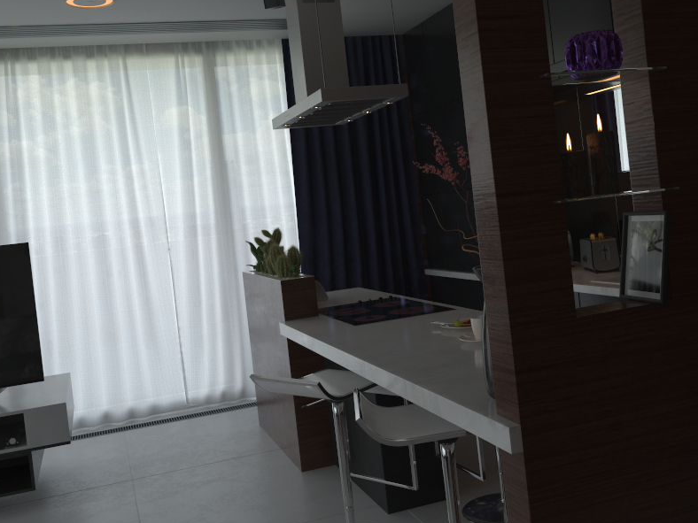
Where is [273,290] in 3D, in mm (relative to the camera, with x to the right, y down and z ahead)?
(-394, 150, 4091)

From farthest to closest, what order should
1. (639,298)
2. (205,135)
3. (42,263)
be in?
(205,135)
(42,263)
(639,298)

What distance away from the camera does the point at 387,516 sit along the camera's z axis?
3304mm

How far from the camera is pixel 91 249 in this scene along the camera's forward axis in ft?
17.5

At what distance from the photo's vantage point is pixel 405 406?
100 inches

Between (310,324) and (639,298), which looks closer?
(639,298)

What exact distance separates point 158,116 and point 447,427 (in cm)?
384

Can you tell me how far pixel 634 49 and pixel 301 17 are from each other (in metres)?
2.61

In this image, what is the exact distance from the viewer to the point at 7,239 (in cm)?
515

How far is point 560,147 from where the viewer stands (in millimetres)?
1882

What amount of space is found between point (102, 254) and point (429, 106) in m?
2.49

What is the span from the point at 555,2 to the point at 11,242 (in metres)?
3.71

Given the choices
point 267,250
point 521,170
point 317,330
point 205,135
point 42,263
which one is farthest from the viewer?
point 205,135

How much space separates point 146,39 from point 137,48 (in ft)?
0.69

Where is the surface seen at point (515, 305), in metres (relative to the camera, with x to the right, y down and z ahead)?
(0.38, 0.10, 1.77)

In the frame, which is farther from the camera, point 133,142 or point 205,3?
point 133,142

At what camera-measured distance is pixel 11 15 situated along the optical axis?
14.1ft

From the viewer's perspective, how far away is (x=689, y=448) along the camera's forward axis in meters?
1.93

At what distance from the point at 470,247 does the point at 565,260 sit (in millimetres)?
3439

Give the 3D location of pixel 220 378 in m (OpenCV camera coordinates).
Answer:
(-0.91, 0.82, 5.61)

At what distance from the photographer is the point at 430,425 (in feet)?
7.55

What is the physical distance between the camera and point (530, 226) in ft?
5.83
